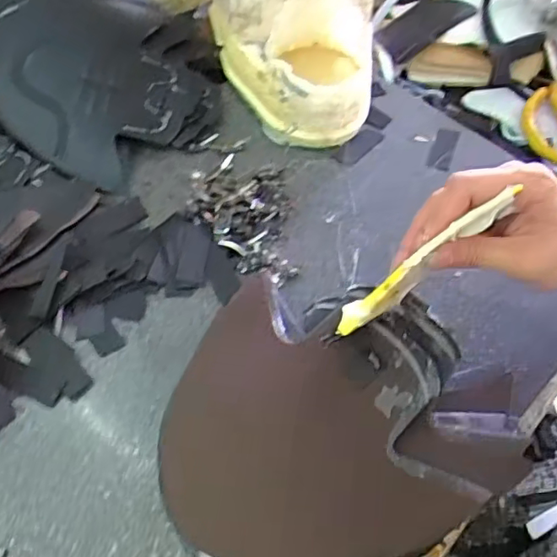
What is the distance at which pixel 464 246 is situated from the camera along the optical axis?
0.330m

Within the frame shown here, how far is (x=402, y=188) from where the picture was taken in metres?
0.516

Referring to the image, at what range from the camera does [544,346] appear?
0.433 meters

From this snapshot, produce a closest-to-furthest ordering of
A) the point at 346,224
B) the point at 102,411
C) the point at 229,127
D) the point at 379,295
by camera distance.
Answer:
1. the point at 379,295
2. the point at 102,411
3. the point at 346,224
4. the point at 229,127

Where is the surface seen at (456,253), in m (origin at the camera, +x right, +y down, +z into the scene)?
(0.100, -0.014, 0.332)

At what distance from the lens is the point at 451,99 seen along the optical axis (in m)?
0.593

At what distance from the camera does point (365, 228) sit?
19.19 inches

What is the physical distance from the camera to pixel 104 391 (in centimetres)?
40.0

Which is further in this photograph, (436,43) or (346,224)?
(436,43)

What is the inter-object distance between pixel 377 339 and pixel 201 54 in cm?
34.7

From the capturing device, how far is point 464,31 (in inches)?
24.25

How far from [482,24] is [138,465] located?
551 millimetres

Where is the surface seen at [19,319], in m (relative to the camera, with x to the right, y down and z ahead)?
(-0.184, 0.029, 0.420)

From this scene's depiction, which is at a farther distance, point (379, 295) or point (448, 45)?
point (448, 45)

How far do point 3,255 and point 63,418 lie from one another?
0.409 feet

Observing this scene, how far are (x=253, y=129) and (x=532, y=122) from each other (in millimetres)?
266

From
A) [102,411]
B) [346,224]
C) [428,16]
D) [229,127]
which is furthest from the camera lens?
[428,16]

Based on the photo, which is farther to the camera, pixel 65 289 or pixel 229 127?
pixel 229 127

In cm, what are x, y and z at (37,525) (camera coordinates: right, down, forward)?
(-14.3, 14.6, 35.0)

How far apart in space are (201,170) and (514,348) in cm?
28.9

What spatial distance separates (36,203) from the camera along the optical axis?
453mm

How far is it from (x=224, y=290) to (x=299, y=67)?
23.6cm

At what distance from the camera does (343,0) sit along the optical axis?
50.7cm
